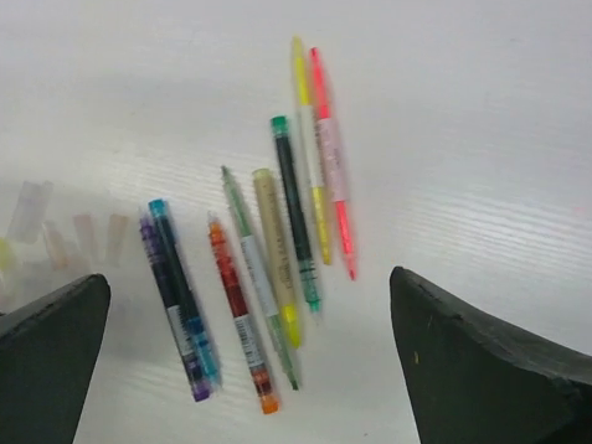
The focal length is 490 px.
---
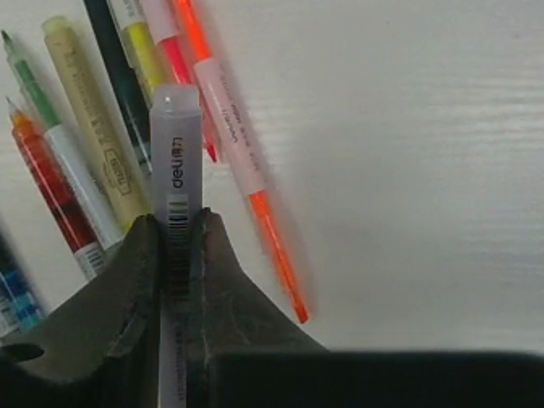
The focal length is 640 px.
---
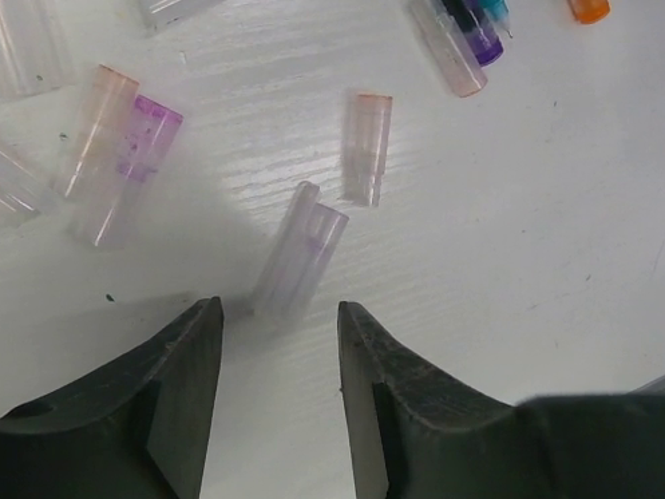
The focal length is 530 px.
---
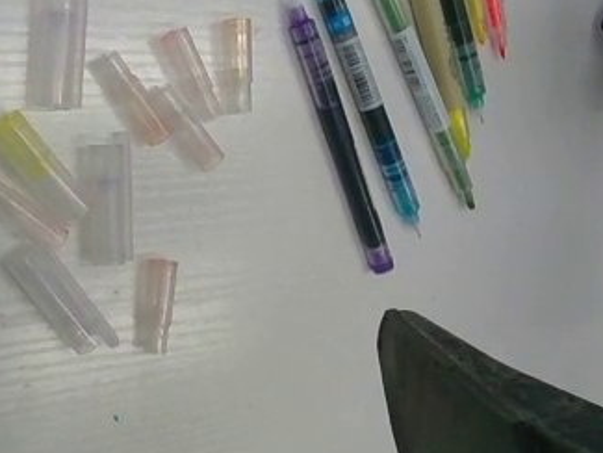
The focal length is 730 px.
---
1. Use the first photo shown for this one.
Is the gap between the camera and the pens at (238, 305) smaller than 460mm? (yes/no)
Yes.
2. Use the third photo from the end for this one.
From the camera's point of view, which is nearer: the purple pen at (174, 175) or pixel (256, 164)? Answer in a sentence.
Checking the purple pen at (174, 175) against pixel (256, 164), the one with less depth is the purple pen at (174, 175).
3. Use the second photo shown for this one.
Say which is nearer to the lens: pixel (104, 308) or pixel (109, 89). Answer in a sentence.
Comparing how far pixel (104, 308) and pixel (109, 89) are from the camera, the nearer is pixel (104, 308).
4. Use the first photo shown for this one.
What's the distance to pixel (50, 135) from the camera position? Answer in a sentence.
The estimated depth of pixel (50, 135) from the camera is 309mm.
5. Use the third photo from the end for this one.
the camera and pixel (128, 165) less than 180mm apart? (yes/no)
No.
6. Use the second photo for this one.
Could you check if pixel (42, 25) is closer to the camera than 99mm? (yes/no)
No.
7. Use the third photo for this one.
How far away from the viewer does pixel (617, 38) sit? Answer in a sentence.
The distance from the camera to pixel (617, 38) is 190mm.
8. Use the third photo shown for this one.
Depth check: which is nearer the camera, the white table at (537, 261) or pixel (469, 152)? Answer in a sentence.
Between the white table at (537, 261) and pixel (469, 152), the lens is nearest to pixel (469, 152).
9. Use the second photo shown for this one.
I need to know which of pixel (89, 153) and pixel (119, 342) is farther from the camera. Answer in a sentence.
In terms of distance to the camera, between pixel (89, 153) and pixel (119, 342) the larger belongs to pixel (89, 153).
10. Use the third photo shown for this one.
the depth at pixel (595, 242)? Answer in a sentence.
Relative to the camera, pixel (595, 242) sits at a depth of 221mm.
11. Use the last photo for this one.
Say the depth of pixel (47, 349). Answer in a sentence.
The depth of pixel (47, 349) is 228mm.
